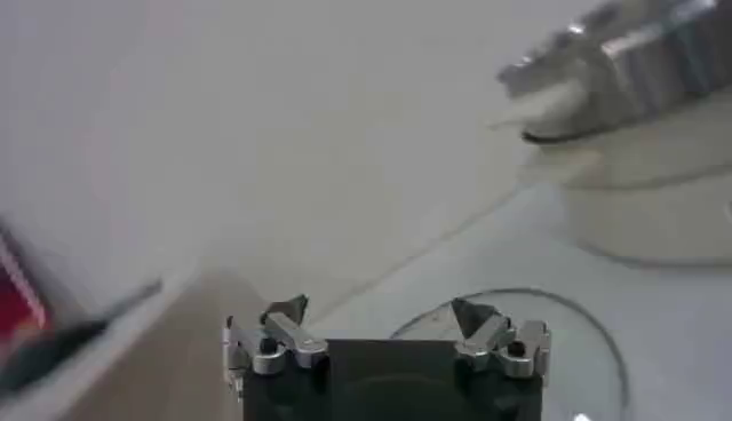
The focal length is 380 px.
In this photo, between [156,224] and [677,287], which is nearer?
[677,287]

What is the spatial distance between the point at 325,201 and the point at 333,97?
173 millimetres

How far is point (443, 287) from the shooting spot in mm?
531

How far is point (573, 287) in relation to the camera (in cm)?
37.5

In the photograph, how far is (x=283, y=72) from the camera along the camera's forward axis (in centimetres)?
60.3

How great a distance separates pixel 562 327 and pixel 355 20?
0.525 m

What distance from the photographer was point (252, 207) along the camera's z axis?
2.086ft

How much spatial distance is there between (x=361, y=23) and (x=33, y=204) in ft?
1.955

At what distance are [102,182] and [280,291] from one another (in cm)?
33.6

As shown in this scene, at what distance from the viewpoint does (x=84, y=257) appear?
0.612 m

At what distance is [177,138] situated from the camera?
60.1cm

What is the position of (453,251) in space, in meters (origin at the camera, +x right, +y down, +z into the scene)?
(0.144, 0.064, 0.604)

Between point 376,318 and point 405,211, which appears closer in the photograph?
point 376,318

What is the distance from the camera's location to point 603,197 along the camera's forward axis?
359 mm

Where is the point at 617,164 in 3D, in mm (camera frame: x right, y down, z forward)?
(216, -40, 319)

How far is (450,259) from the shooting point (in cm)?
59.1

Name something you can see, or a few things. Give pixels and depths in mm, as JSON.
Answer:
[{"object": "cover", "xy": [571, 331], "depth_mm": 333}]

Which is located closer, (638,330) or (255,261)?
(638,330)
